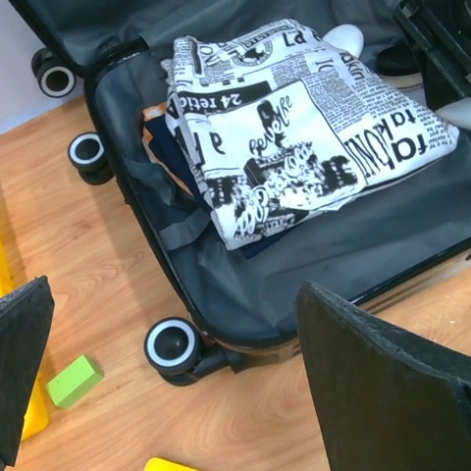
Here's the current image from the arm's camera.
Suppose the small green block @ x=78, y=378 stays put and the black wheel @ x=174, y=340 is blown toward it. Would the black wheel drift to the right in the photo?
=> No.
If the black wheel were stacked directly on top of the small green block @ x=78, y=378, which way would the black wheel have to shift sideways in the image: right or left?
=> Left.
If the image is revealed gradually from the bottom up, which of the luggage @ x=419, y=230 or the small green block @ x=78, y=378 appears last?
=> The luggage.
Which has less clearance from the photo's top edge, the luggage or the black wheel?
=> The luggage.
